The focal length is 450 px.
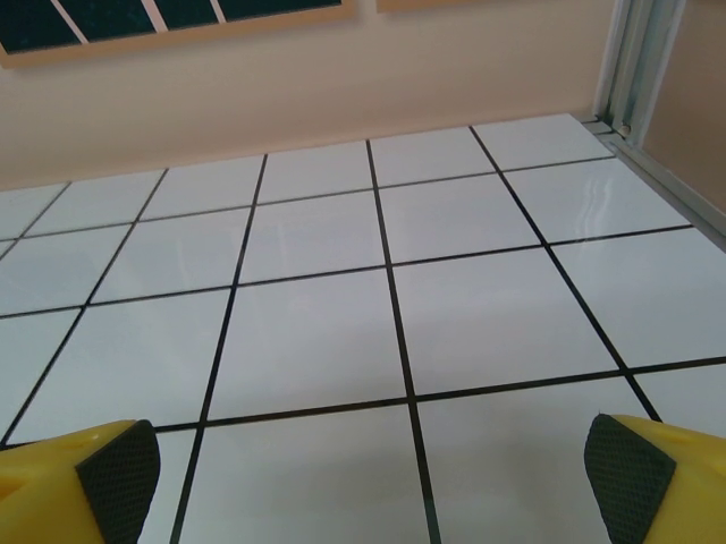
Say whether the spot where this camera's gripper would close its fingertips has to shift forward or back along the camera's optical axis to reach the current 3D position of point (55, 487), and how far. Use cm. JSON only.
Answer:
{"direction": "back", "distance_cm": 2.7}

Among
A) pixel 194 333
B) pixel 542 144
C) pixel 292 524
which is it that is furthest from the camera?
pixel 542 144

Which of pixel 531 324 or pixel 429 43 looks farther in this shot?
pixel 429 43

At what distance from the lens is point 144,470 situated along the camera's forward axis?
9.0 cm

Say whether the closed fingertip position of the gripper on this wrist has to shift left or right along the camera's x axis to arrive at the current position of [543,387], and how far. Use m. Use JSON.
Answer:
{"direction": "right", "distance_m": 0.082}

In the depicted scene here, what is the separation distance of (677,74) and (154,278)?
1.490ft

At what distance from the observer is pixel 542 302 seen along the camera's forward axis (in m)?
0.247

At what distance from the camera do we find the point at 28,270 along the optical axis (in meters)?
0.332

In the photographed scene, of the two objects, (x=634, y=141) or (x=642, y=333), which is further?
(x=634, y=141)

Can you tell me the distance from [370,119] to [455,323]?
0.925 ft

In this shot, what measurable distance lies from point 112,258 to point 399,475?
0.268 metres

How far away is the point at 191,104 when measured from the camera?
0.435 metres

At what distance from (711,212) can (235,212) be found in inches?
13.36

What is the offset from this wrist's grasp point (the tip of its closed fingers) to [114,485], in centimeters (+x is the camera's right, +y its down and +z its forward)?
(-4.7, 0.3, -1.4)

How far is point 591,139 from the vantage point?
38.4 cm

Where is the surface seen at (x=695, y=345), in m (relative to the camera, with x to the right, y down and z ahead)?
(0.161, 0.033, 0.214)

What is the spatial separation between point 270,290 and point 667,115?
37.8 cm

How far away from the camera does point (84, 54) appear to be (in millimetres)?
404

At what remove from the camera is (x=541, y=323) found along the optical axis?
0.775 feet

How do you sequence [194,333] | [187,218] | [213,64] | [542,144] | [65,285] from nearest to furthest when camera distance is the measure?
[194,333] < [65,285] < [187,218] < [542,144] < [213,64]

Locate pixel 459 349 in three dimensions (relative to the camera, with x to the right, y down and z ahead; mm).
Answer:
(50, 37, 229)

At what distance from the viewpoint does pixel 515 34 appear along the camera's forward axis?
1.362 ft

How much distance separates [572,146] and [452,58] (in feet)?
0.467

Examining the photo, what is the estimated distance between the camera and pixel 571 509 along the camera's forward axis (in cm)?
16.6

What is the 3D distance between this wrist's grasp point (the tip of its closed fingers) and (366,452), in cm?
10.8

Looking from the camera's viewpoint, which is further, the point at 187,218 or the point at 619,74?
the point at 619,74

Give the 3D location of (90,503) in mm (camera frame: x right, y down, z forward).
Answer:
(-45, 37, 73)
